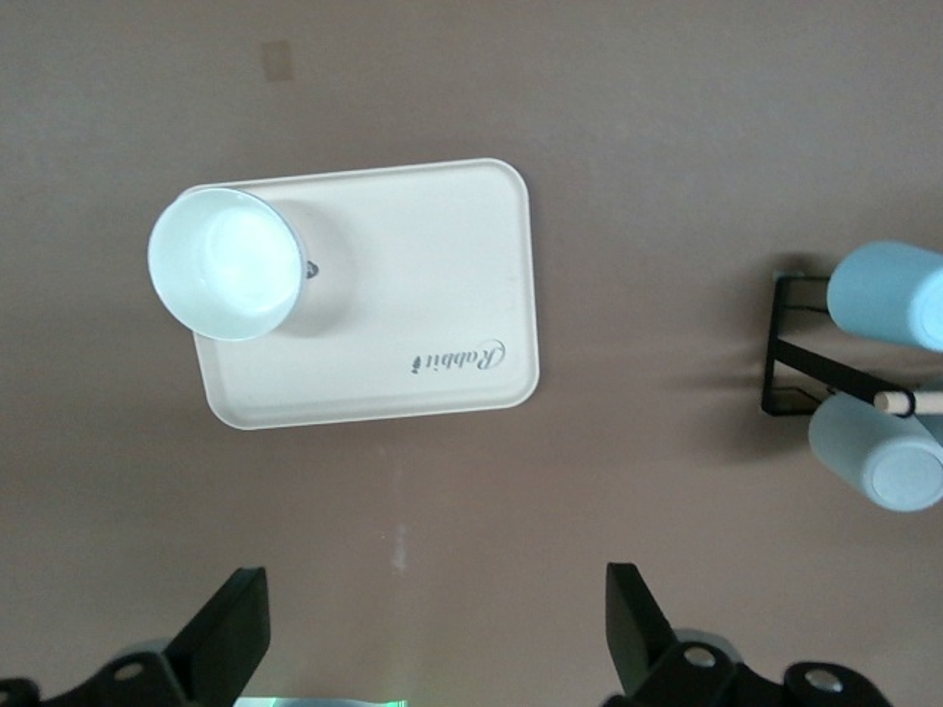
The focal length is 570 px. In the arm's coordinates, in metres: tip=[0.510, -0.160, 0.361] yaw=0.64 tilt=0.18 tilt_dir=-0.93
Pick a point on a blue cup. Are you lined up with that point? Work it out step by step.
Blue cup: pixel (886, 287)
Spot straight below the gripper: (463, 319)
Offset right in the picture ≈ 0.295 m
Offset up in the picture ≈ 0.042 m
Picture right, in the arm's axes = (cos(yaw), sin(yaw)) = (cos(0.64), sin(0.64)) = (0.802, 0.597)
Picture up, in the arm's axes = (-sin(yaw), cos(yaw)) = (-0.597, 0.802)
Move = offset right × picture right + offset up × picture up = 0.295 × (0.802, 0.597) + 0.042 × (-0.597, 0.802) = (0.212, 0.210) m
Goal = tip + move = (0.510, -0.160) + (0.212, 0.210) = (0.722, 0.050) m
Distance to move = √(0.212² + 0.210²) = 0.298 m
Lined up (within 0.02 m)? 0.298 ≥ 0.02, so no
